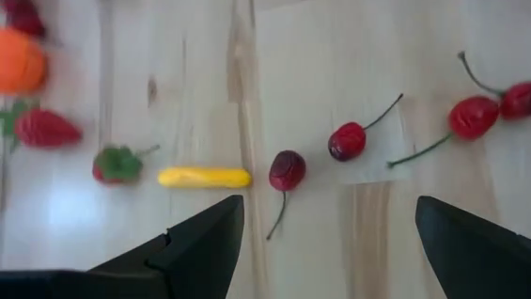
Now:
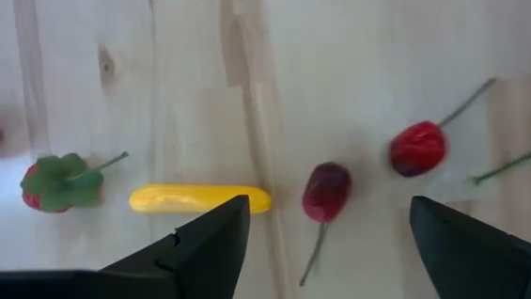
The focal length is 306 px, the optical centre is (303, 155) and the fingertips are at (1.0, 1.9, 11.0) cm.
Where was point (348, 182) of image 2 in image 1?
[301, 164]
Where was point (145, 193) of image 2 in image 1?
[168, 172]
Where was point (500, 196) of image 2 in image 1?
[411, 178]
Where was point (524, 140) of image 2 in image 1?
[426, 138]
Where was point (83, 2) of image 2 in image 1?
[142, 49]
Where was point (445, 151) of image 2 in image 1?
[367, 143]
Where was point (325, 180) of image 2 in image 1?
[283, 160]
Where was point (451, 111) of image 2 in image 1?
[376, 117]
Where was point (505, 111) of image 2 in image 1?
[412, 117]
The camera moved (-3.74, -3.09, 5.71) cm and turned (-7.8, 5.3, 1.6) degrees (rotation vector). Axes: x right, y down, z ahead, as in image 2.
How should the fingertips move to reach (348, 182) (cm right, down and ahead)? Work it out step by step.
Same point in image 1: (301, 164)
Lens distortion: small
With the camera's turn undone = (301, 164) rotated by (7.8, -5.3, -1.6) degrees = (272, 123)
Parallax in x = 272 - 348 = -76 px
Pixels from centre = 272 - 303 = -31 px
Depth = (focal length × move right - pixels from centre × move ahead) / parallax = (306 × (-3.74) - (-31) × 5.71) / (-76) = (-1144.44 - (-177.01)) / (-76) = -967.43 / (-76) = 12.7 cm
Right of the camera = (x - centre x) × depth / focal length = (348 - 303) × 12.7 / 306 = 1.9 cm
Down from the camera = (y - centre y) × depth / focal length = (182 - 155) × 12.7 / 306 = 1.1 cm
From the fingertips = (right, down, depth) - fingertips = (1.9, 1.1, 12.7) - (1.0, 1.9, 11.0) = (0.9, -0.8, 1.7) cm
Would closing now pinch that exact spot? no
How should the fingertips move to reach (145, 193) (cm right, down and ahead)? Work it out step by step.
Same point in image 1: (168, 172)
Lens distortion: small
With the camera's turn undone = (168, 172) rotated by (7.8, -5.3, -1.6) degrees = (132, 134)
Parallax in y = 134 - 193 = -59 px
Pixels from centre = 134 - 155 = -21 px
Depth = (focal length × move down - pixels from centre × move ahead) / parallax = (306 × (-3.09) - (-21) × 5.71) / (-59) = (-945.54 - (-119.91)) / (-59) = -825.63 / (-59) = 14.0 cm
Right of the camera = (x - centre x) × depth / focal length = (145 - 303) × 14.0 / 306 = -7.2 cm
Down from the camera = (y - centre y) × depth / focal length = (193 - 155) × 14.0 / 306 = 1.7 cm
From the fingertips = (right, down, depth) - fingertips = (-7.2, 1.7, 14.0) - (1.0, 1.9, 11.0) = (-8.2, -0.2, 3.0) cm
Would closing now pinch that exact spot? no
